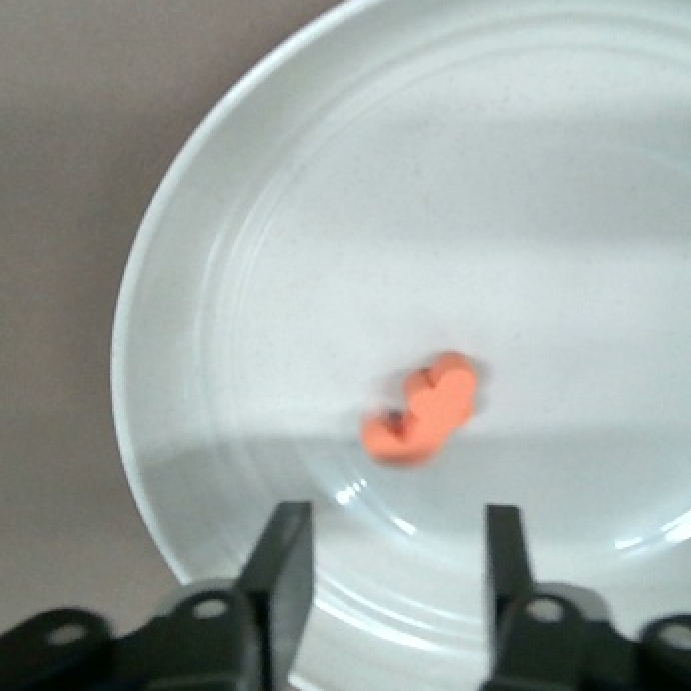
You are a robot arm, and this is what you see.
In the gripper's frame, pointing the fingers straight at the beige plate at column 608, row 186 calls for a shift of 5 cm right and 8 cm up.
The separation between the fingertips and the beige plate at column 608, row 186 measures 9 cm.
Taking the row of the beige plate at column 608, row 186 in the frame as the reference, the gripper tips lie below it.
